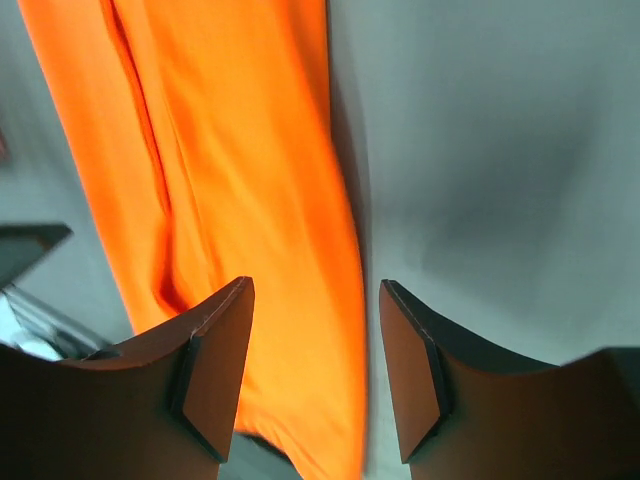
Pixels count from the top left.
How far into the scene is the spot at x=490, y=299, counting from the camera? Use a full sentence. The spot at x=490, y=299 appears at a camera distance of 14.5 cm.
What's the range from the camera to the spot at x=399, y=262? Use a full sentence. The camera sees the spot at x=399, y=262 at a depth of 16.3 cm.
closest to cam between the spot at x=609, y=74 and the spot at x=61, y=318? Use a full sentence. Of the two, the spot at x=609, y=74 and the spot at x=61, y=318, the one nearest the camera is the spot at x=609, y=74.
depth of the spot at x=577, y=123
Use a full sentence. The photo places the spot at x=577, y=123 at a depth of 10.9 cm.
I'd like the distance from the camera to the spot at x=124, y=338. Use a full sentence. The distance between the camera and the spot at x=124, y=338 comes out to 40.1 cm.
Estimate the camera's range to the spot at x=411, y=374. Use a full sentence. From the look of it, the spot at x=411, y=374 is 9.5 cm from the camera.
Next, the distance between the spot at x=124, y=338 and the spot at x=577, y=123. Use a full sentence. Measured point to point, the spot at x=124, y=338 and the spot at x=577, y=123 are 42.3 cm apart.
